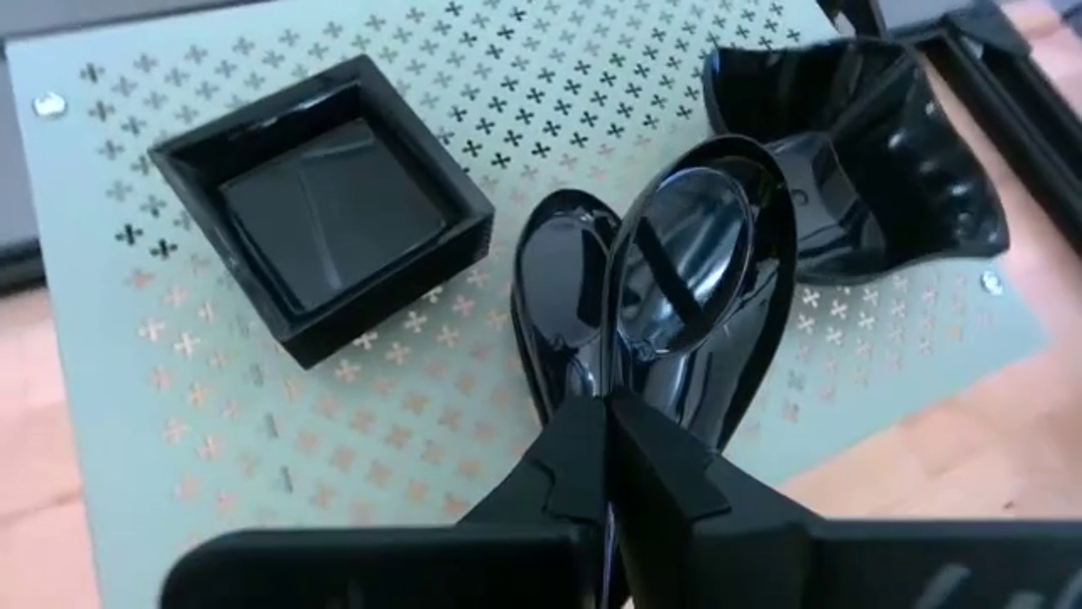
The distance from the camera to the glossy black square dish seen at <340, 210> is 5.8 in.
The glossy black square dish seen at <340, 210> is roughly 2.5 in across.
